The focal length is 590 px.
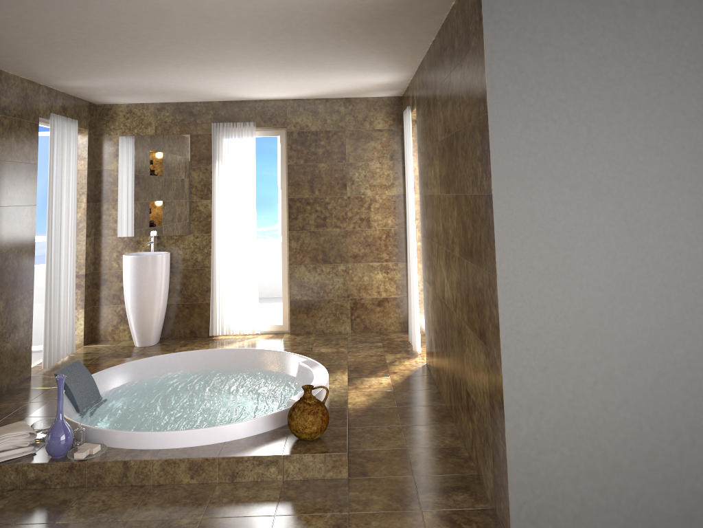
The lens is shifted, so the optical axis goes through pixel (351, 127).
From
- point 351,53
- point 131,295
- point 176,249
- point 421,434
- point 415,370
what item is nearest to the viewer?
point 421,434

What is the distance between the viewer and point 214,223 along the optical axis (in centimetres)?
630

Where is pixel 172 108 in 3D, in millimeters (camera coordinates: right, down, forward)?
(-1953, -208, 6479)

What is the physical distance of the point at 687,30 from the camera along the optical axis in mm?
2682

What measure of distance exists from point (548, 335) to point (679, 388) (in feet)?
1.93

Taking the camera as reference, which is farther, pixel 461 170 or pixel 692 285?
pixel 461 170

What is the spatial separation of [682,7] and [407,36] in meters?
1.76

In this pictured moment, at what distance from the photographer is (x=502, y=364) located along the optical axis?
2.51m

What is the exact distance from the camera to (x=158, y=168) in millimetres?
6395

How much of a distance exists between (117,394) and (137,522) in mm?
1651

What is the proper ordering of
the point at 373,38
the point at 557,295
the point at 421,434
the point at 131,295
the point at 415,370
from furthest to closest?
the point at 131,295, the point at 415,370, the point at 373,38, the point at 421,434, the point at 557,295

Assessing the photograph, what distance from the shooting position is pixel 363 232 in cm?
634

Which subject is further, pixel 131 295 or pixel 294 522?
pixel 131 295

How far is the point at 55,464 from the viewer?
304 centimetres

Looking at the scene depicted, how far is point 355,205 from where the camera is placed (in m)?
6.37

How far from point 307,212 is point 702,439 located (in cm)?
435

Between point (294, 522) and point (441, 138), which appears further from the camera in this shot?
point (441, 138)

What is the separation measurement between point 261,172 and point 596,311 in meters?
20.2

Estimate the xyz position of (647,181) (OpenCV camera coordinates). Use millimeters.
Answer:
(1298, 239, 2605)

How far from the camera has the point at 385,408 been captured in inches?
158

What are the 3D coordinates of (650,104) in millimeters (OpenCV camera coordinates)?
(1332, -100, 2643)

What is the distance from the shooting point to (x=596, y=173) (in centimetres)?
261

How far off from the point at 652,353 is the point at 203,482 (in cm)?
227
